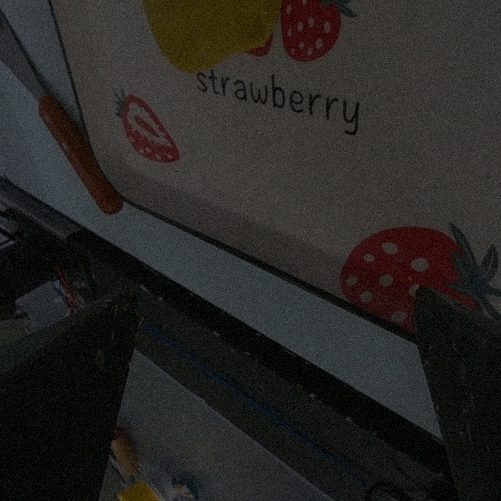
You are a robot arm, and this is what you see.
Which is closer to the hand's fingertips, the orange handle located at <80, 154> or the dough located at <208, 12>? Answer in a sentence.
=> Out of the orange handle located at <80, 154> and the dough located at <208, 12>, the TCP is closer to the dough.
